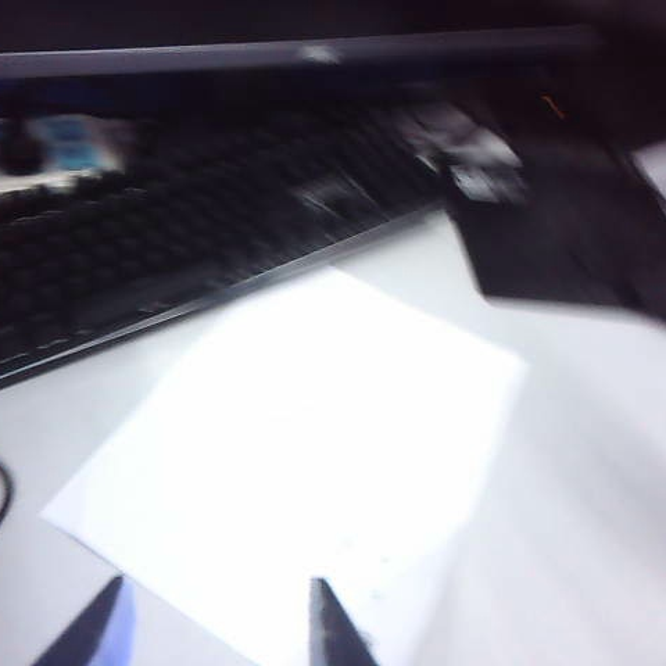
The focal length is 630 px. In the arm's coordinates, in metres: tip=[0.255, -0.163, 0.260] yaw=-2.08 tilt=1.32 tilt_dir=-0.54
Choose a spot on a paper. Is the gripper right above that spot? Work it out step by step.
Paper: pixel (297, 457)
Going straight down, the gripper lands: below the picture
Error right in the picture ≈ 0.054 m
Error up in the picture ≈ 0.193 m
Picture right, in the arm's axes = (cos(yaw), sin(yaw)) = (cos(-2.08), sin(-2.08)) = (-0.487, -0.873)
Picture up, in the arm's axes = (-sin(yaw), cos(yaw)) = (0.873, -0.487)
Move = error right × picture right + error up × picture up = 0.054 × (-0.487, -0.873) + 0.193 × (0.873, -0.487) = (0.142, -0.141) m
Target = tip + move = (0.255, -0.163) + (0.142, -0.141) = (0.397, -0.304) m
Length of the move = √(0.142² + (-0.141)²) = 0.200 m
Lined up (within 0.02 m)? 0.200 ≥ 0.02, so no
